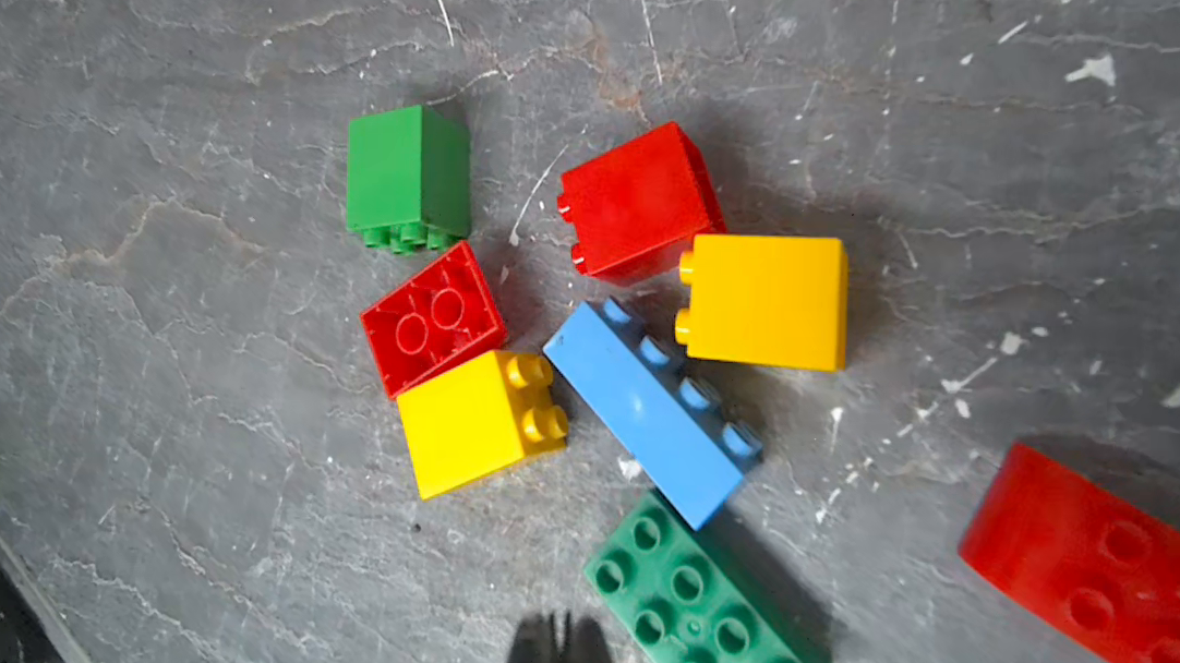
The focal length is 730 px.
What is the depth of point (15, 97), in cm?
40.8
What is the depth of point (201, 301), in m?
0.32
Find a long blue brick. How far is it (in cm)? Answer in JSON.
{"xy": [657, 407], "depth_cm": 20.2}
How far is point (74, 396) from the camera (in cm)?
34.8
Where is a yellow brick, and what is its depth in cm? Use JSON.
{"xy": [766, 311], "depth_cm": 19.4}
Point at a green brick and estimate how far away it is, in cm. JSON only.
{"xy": [678, 593], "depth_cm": 19.9}
